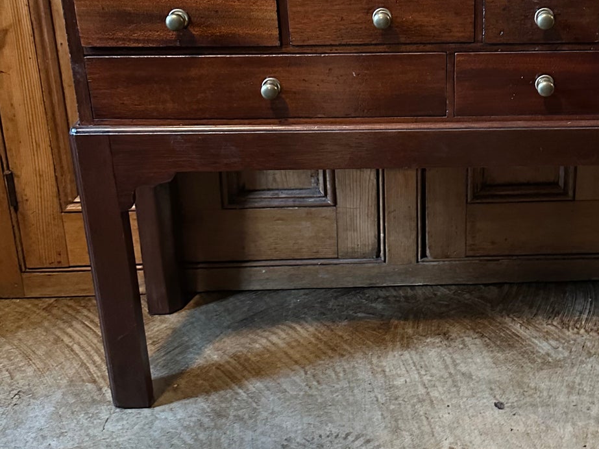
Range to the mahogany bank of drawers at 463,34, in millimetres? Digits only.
1266
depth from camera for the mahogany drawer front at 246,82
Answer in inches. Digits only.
50.3
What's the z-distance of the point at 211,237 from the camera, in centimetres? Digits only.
163.1
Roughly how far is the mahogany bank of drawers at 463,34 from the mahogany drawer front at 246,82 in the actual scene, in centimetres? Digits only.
21.6
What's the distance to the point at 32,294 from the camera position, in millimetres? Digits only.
1634
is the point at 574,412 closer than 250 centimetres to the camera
Yep.
